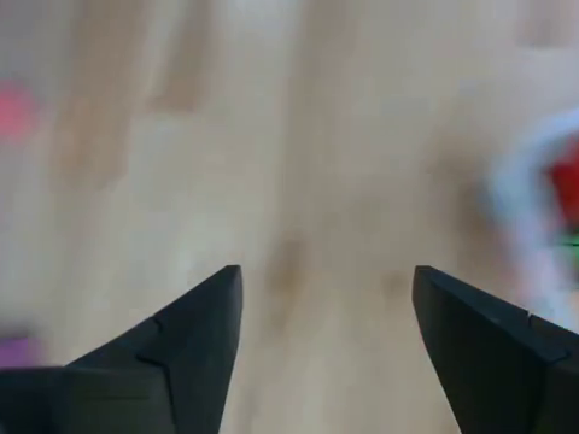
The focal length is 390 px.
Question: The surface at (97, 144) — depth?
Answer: Approximately 24.0 cm.

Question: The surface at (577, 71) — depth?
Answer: Approximately 25.6 cm.

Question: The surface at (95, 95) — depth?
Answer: Approximately 24.2 cm.

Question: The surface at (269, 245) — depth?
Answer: Approximately 24.2 cm.

